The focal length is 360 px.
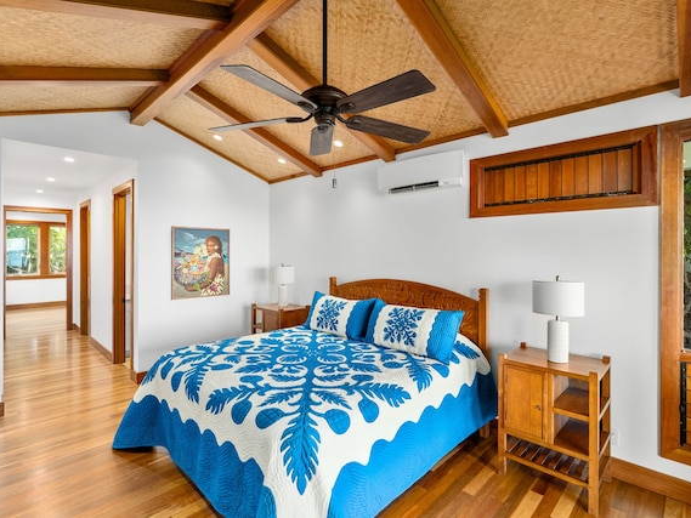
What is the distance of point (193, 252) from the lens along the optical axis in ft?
15.3

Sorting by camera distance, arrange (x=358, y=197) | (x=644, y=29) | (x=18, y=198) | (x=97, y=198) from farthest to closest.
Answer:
(x=18, y=198)
(x=97, y=198)
(x=358, y=197)
(x=644, y=29)

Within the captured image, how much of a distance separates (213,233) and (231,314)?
117 centimetres

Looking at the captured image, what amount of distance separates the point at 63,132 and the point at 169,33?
196 centimetres

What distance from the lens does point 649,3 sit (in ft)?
6.02

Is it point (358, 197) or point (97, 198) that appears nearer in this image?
point (358, 197)

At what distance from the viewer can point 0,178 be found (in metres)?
3.33

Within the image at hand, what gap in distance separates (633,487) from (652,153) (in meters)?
2.26

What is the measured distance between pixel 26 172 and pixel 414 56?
210 inches

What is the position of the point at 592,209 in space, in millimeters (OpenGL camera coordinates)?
(1809, 366, -2648)

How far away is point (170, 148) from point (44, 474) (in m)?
3.45

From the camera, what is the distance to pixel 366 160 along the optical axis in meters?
4.18

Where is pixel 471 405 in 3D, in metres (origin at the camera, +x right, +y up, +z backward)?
(0.98, -1.13, -2.79)

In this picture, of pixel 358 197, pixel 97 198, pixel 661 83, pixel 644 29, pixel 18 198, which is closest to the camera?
pixel 644 29

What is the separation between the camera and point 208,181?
480cm

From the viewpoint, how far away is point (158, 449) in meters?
2.82

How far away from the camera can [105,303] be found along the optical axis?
17.2 feet

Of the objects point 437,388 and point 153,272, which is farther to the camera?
point 153,272

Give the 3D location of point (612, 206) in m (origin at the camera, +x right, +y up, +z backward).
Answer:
(1.89, 0.37, -2.56)

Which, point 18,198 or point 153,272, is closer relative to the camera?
point 153,272

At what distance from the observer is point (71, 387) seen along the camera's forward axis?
158 inches

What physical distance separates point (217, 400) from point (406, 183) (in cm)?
261

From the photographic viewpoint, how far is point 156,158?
4.31 metres
